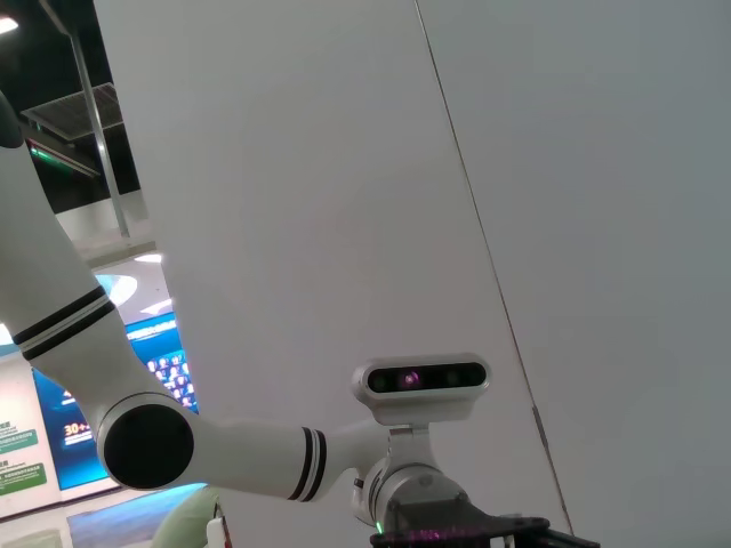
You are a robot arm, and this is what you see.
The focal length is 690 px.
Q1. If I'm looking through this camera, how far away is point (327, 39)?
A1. 84.6 centimetres

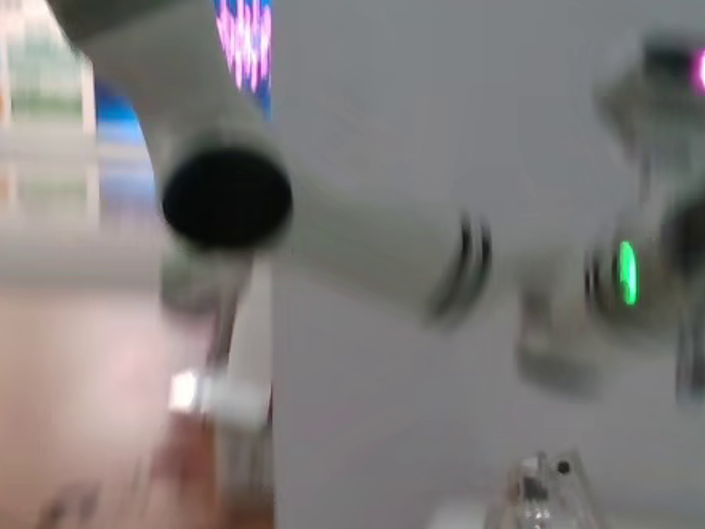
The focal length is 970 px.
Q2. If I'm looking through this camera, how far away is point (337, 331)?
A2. 79.7 centimetres

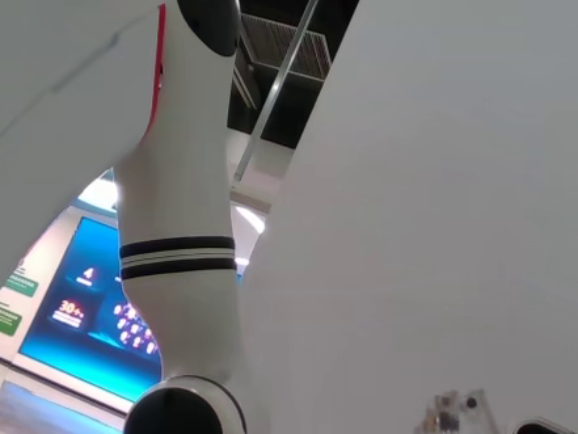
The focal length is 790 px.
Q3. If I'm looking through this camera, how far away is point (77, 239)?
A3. 486.9 centimetres

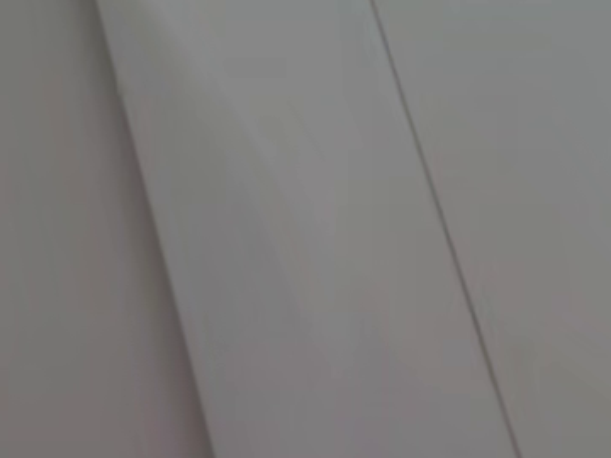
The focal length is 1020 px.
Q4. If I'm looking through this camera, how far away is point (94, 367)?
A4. 92.8 centimetres

